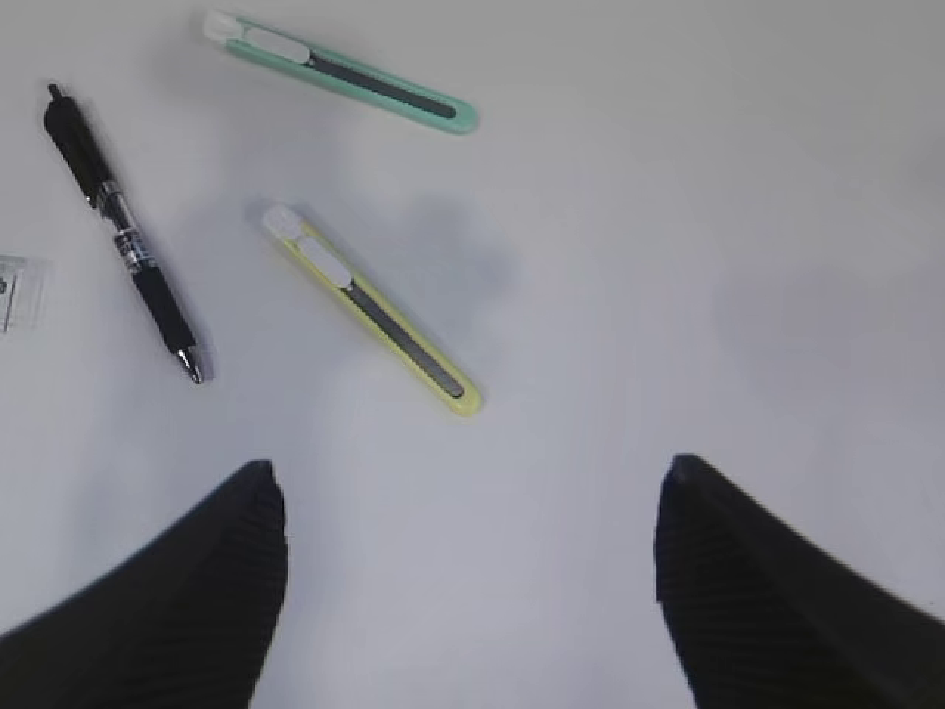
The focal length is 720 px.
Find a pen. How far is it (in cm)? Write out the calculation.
Pixel: (67, 126)
Edges: (52, 99), (202, 380)
Apparent size = √((202 - 52)² + (380 - 99)²) = 319 px
Real size ≈ 13.9 cm
Distance = focal length · real size / apparent size = 720 · 13.9 / 319 = 31.4 cm
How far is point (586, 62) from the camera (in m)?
0.36
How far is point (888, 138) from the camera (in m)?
0.38
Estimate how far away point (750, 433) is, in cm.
34.7
